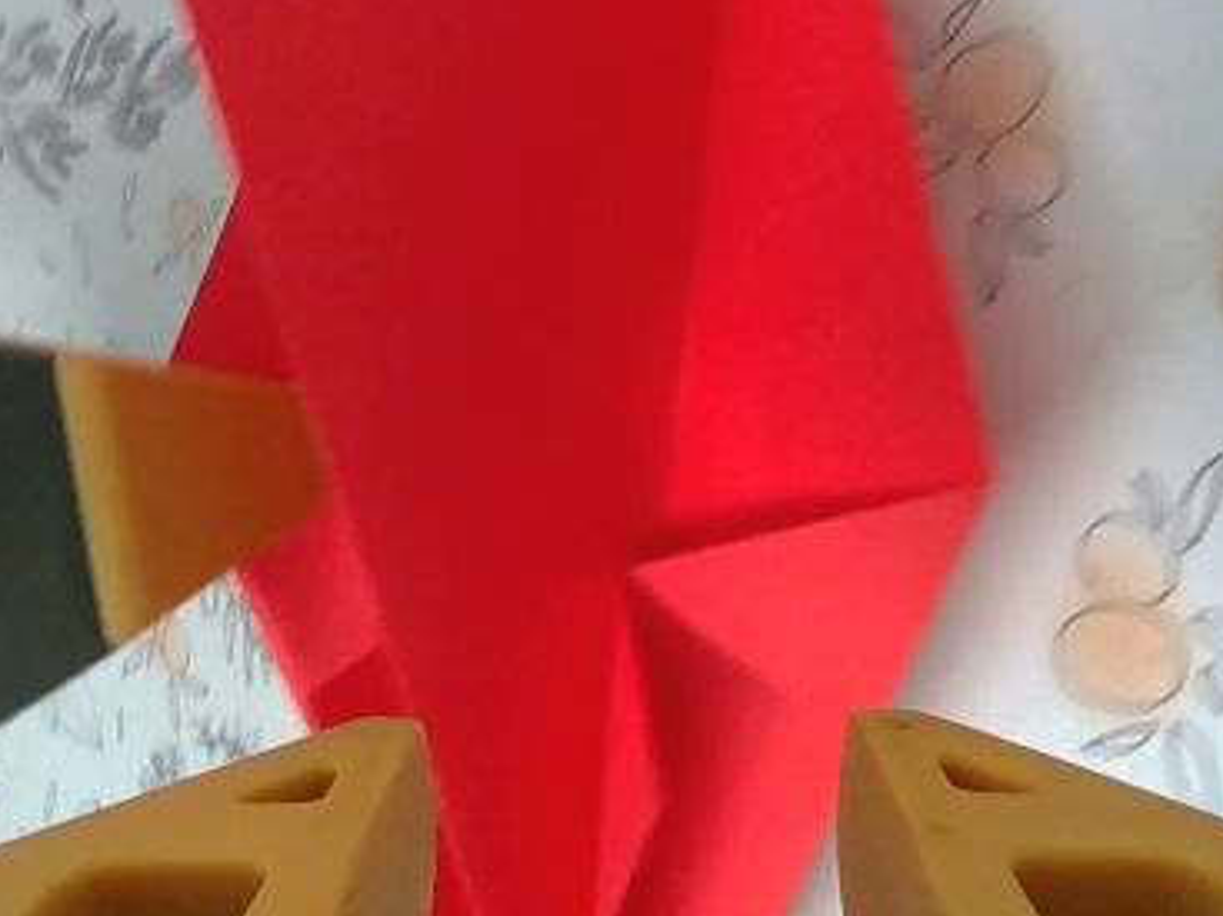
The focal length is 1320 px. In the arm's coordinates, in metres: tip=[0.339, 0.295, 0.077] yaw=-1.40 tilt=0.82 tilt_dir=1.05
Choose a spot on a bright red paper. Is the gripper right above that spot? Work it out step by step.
Bright red paper: at (578, 231)
Where the gripper would land: (1007, 631)
Error right in the picture ≈ -0.039 m
Error up in the picture ≈ 0.044 m
Picture right, in the arm's axes = (cos(yaw), sin(yaw)) = (cos(-1.40), sin(-1.40)) = (0.170, -0.985)
Picture up, in the arm's axes = (-sin(yaw), cos(yaw)) = (0.985, 0.170)
Move = error right · picture right + error up · picture up = -0.039 · (0.170, -0.985) + 0.044 · (0.985, 0.170) = (0.037, 0.046) m
Target = tip + move = (0.339, 0.295) + (0.037, 0.046) = (0.376, 0.341) m
Distance to move = √(0.037² + 0.046²) = 0.059 m
Lined up (within 0.02 m)? 0.059 ≥ 0.02, so no
